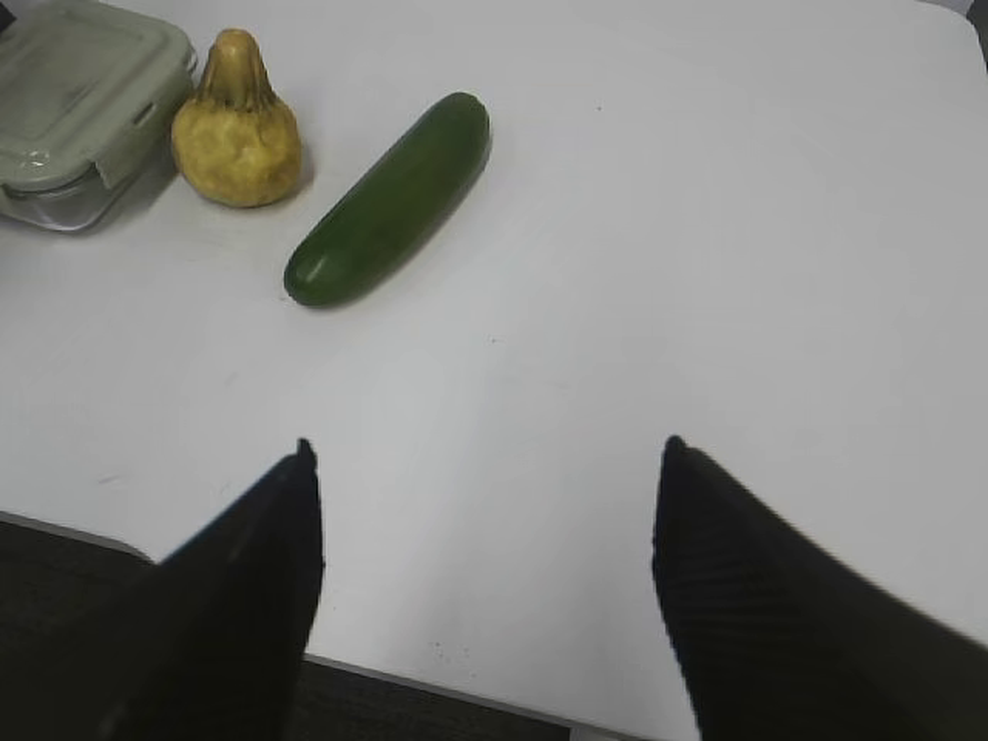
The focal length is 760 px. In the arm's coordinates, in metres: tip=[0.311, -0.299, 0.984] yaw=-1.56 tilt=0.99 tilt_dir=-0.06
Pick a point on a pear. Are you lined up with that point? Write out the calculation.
Pear: pixel (236, 124)
Spot straight below the gripper: (424, 698)
Error right in the picture: about -0.108 m
Error up in the picture: about 0.267 m
Picture right, in the arm's axes = (cos(yaw), sin(yaw)) = (cos(-1.56), sin(-1.56)) = (0.011, -1.000)
Picture up, in the arm's axes = (-sin(yaw), cos(yaw)) = (1.000, 0.011)
Move = error right * picture right + error up * picture up = -0.108 * (0.011, -1.000) + 0.267 * (1.000, 0.011) = (0.266, 0.111) m
Target = tip + move = (0.311, -0.299) + (0.266, 0.111) = (0.577, -0.188) m
Length of the move = sqrt(0.266^2 + 0.111^2) = 0.288 m
Lined up (within 0.02 m)? 0.288 >= 0.02, so no
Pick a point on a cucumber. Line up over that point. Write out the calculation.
Cucumber: pixel (388, 196)
Spot straight below the gripper: (424, 698)
Error right in the picture: about -0.029 m
Error up in the picture: about 0.240 m
Picture right, in the arm's axes = (cos(yaw), sin(yaw)) = (cos(-1.56), sin(-1.56)) = (0.011, -1.000)
Picture up, in the arm's axes = (-sin(yaw), cos(yaw)) = (1.000, 0.011)
Move = error right * picture right + error up * picture up = -0.029 * (0.011, -1.000) + 0.240 * (1.000, 0.011) = (0.240, 0.032) m
Target = tip + move = (0.311, -0.299) + (0.240, 0.032) = (0.551, -0.267) m
Length of the move = sqrt(0.240^2 + 0.032^2) = 0.242 m
Lined up before the move (within 0.02 m)? 0.242 >= 0.02, so no
